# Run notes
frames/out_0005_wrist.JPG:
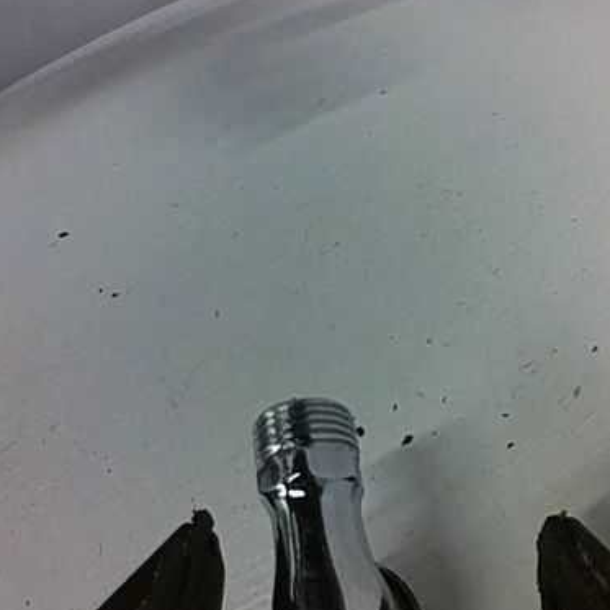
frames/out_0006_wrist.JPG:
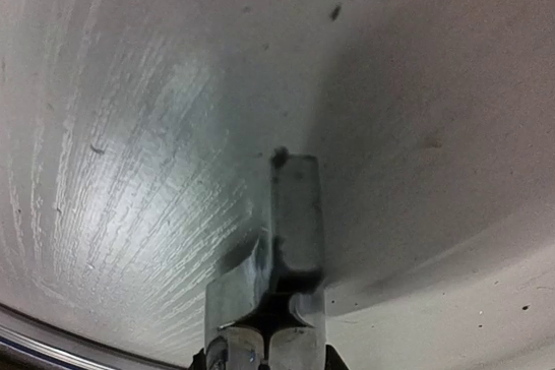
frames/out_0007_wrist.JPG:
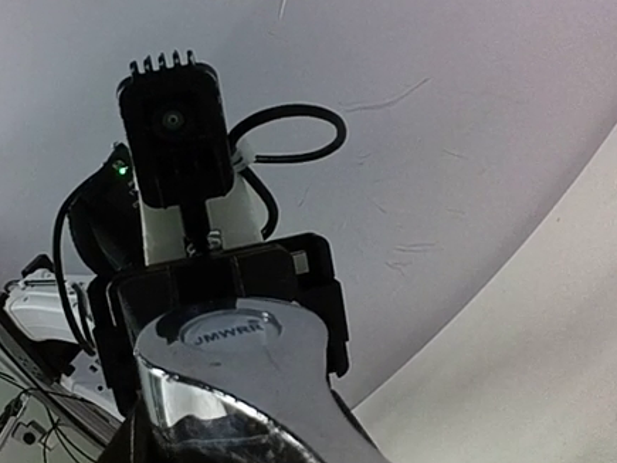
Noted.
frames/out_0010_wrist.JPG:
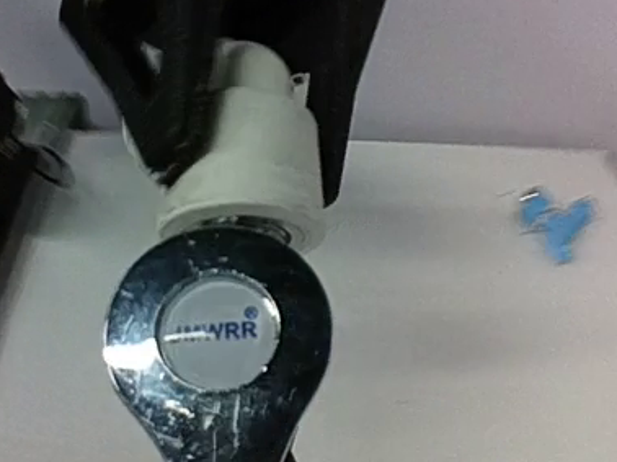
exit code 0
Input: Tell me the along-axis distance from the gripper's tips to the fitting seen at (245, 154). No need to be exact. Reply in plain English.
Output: About 4 cm along the axis.
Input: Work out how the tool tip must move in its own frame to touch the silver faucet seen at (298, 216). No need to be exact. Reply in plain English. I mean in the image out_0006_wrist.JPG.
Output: 0 cm to the right, 6 cm up and 1 cm back, relative to the hand.
